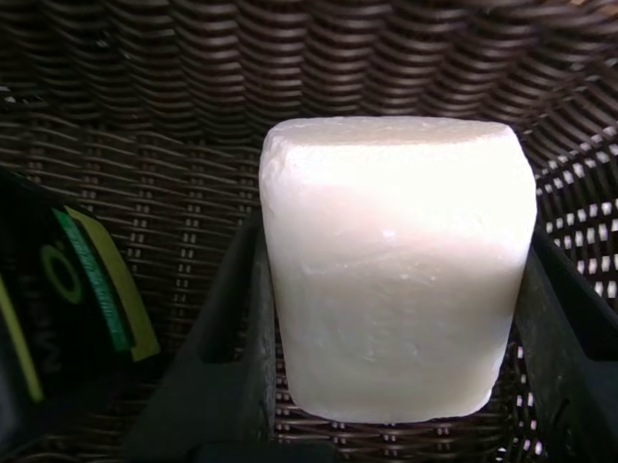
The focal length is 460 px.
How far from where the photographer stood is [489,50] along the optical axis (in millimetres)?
136

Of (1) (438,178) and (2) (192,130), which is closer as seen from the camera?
(1) (438,178)

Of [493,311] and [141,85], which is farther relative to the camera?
[141,85]

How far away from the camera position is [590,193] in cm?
17.7

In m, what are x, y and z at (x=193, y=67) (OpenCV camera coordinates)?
(-0.039, -0.056, 0.159)

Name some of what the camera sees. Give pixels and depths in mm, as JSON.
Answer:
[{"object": "white soap bar", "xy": [397, 264], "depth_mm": 107}, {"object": "black pump bottle", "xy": [66, 291], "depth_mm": 124}]

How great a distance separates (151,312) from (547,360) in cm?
14.5

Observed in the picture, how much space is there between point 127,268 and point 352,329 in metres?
0.103

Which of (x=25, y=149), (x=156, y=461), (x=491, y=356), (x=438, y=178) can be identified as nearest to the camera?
(x=156, y=461)

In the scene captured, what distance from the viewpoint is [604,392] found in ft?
0.241

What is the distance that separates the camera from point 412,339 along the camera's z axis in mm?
117

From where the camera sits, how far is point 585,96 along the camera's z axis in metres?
0.152

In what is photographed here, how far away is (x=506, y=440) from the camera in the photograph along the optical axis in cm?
19.1

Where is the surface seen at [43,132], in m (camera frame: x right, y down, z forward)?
(-0.104, -0.039, 0.191)

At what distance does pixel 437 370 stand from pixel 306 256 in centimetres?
5.0

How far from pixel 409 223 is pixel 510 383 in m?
0.133

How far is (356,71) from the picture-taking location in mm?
153

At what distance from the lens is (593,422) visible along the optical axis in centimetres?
7.2
